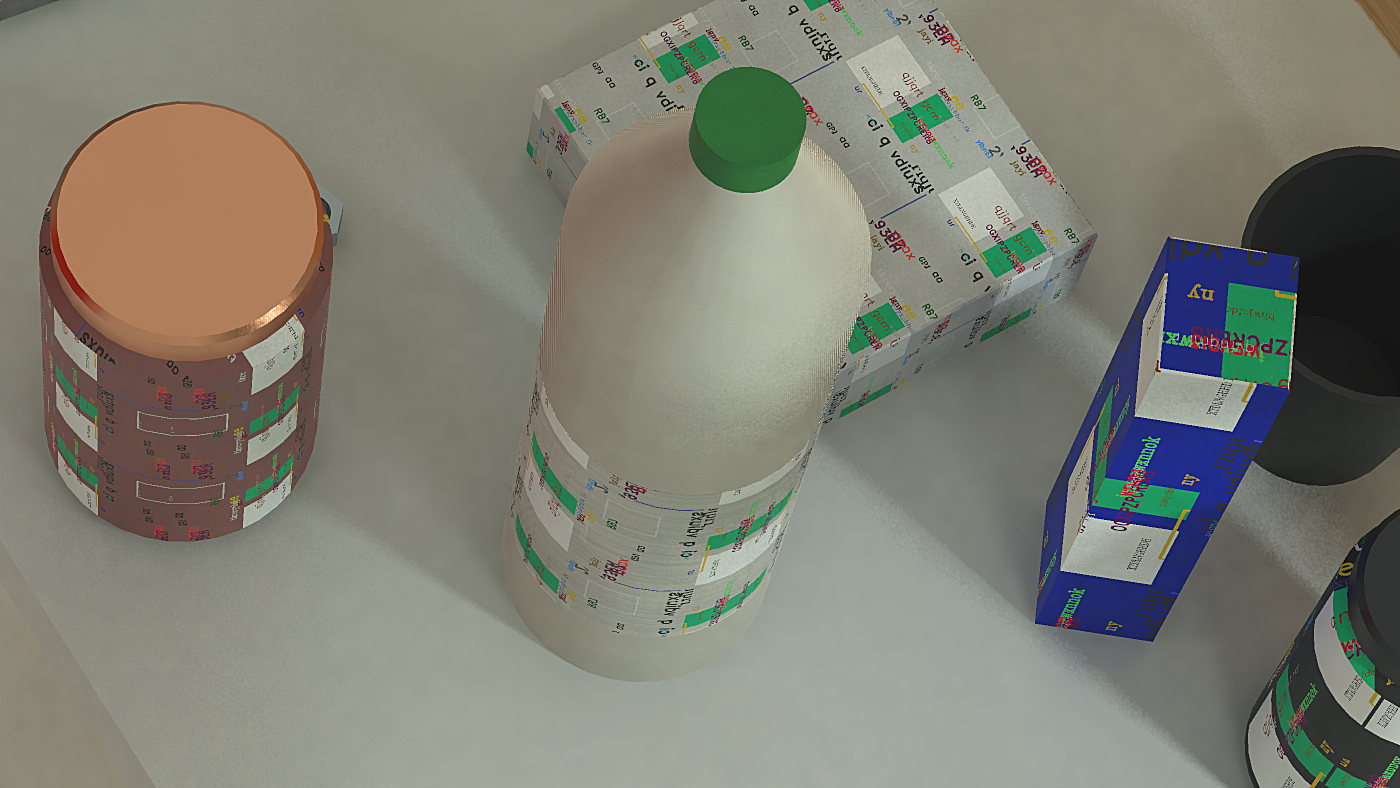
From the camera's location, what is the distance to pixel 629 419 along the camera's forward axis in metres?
1.36

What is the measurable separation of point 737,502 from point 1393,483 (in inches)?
11.40

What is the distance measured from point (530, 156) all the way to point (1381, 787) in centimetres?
36.1

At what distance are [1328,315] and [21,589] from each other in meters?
0.45

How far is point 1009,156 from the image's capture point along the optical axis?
5.167ft

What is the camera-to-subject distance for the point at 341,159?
1598mm

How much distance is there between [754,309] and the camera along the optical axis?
4.291 feet

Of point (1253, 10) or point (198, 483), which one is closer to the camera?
point (198, 483)

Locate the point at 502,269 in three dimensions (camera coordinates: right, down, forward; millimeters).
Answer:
(-66, -42, 1588)

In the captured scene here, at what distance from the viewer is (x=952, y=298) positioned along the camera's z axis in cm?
155.1

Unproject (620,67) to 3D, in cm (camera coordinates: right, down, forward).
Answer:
(-2.6, -10.8, 157.2)

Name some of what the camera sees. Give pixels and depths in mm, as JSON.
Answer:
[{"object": "jar", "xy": [183, 320], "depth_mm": 1402}, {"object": "cup", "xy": [1337, 313], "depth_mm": 1607}]

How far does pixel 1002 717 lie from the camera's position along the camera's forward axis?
60.73 inches

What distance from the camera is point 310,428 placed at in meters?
1.52

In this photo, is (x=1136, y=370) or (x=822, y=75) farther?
(x=822, y=75)

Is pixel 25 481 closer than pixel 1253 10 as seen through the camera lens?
Yes

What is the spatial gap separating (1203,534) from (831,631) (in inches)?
5.46

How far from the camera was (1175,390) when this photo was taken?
138.5 cm
